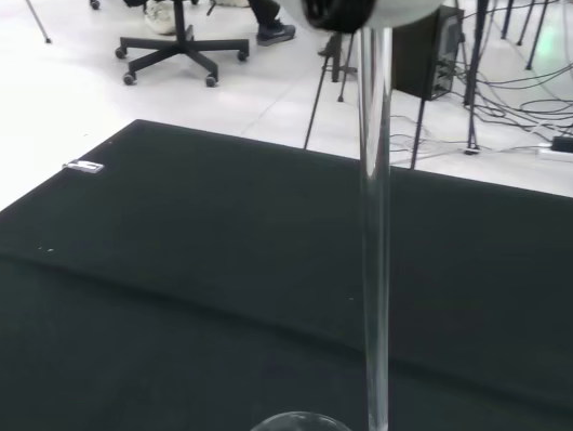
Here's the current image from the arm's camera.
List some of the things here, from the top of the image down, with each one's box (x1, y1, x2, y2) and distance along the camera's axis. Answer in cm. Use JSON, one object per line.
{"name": "black computer tower", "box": [392, 5, 464, 100], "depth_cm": 278.4}
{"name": "dark shoe", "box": [256, 19, 296, 47], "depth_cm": 354.0}

